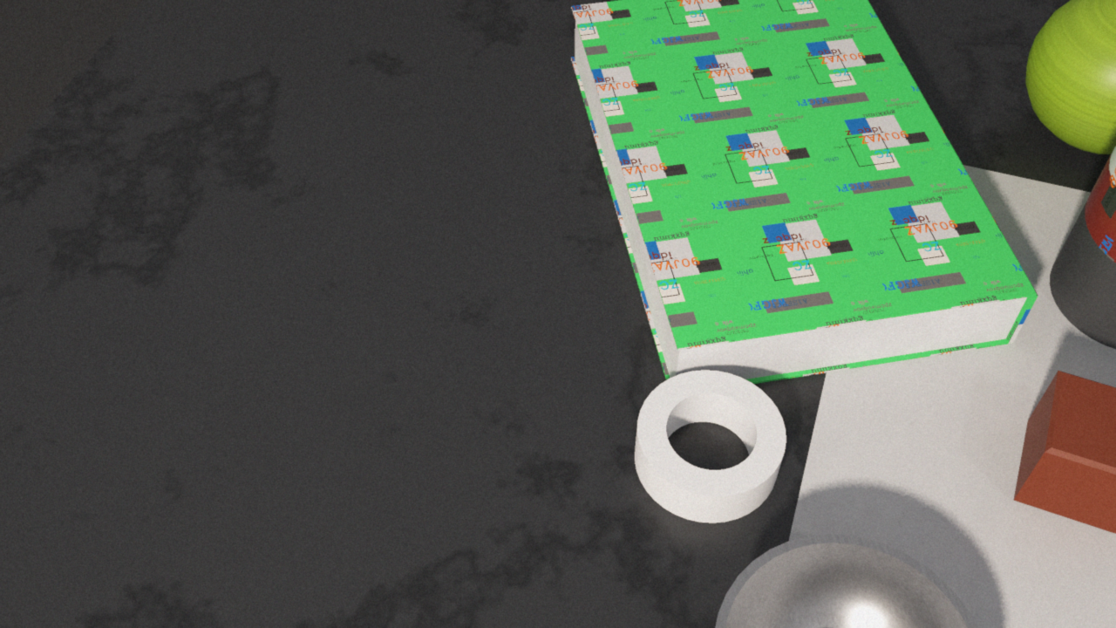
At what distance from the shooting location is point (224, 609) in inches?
14.85

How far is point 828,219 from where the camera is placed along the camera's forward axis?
1.454 feet

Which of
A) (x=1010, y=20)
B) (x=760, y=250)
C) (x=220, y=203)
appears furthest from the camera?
(x=1010, y=20)

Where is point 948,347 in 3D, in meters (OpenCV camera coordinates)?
(0.153, 0.013, 0.441)

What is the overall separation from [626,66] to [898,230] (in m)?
0.142

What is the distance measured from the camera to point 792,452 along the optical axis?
0.414m

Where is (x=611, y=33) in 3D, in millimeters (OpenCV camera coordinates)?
(24, -128, 515)

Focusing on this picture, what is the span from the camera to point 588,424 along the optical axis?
422mm

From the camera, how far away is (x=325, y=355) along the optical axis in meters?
0.442

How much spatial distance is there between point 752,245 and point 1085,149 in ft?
0.574

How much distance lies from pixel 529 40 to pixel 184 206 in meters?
0.187

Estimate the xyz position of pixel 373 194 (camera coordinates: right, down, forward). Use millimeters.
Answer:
(-81, -53, 496)

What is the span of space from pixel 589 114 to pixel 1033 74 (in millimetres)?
196

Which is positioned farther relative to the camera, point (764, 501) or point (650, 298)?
point (650, 298)

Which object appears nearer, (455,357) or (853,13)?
(455,357)

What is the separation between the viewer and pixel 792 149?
0.468 metres

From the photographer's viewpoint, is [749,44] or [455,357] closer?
[455,357]

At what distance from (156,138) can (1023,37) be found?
42.3 centimetres

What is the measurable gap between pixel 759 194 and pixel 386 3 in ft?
0.786

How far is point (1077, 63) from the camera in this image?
1.543 ft

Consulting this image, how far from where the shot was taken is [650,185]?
45.5cm

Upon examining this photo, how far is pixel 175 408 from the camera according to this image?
0.427 m

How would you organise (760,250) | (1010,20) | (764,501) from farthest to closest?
(1010,20)
(760,250)
(764,501)
